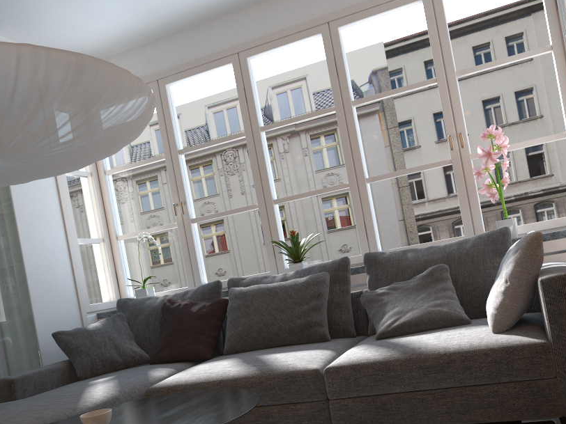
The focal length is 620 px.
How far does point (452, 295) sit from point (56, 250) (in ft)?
9.09

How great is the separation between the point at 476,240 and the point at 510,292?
783mm

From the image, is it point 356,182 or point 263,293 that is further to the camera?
point 356,182

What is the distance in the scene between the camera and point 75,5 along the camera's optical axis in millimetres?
4125

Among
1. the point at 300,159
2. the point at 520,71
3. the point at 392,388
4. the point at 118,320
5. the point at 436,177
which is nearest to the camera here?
the point at 392,388

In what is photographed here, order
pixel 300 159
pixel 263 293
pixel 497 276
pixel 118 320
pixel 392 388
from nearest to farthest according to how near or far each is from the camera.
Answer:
pixel 392 388
pixel 497 276
pixel 263 293
pixel 118 320
pixel 300 159

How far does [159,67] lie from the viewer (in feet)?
15.8

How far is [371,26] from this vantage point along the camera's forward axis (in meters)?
28.1

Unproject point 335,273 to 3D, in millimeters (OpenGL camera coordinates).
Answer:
(311, -363, -3629)

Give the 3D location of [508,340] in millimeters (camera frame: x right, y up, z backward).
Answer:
(919, -521, -2470)

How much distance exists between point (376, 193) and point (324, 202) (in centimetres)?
530

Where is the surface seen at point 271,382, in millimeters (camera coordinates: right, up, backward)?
(-53, -783, -2768)

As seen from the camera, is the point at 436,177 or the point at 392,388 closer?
the point at 392,388

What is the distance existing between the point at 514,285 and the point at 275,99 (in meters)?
61.7

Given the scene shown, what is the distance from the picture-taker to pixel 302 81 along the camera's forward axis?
204ft

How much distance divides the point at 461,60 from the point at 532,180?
12.4 metres

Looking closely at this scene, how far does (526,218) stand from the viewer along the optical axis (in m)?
53.8

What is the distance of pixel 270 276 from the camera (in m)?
3.84

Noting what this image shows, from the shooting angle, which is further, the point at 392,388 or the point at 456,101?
the point at 456,101

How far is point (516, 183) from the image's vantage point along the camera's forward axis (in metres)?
54.3

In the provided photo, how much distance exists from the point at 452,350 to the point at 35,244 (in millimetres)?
2938

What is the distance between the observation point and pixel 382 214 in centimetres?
5906

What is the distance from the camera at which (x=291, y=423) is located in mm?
2726
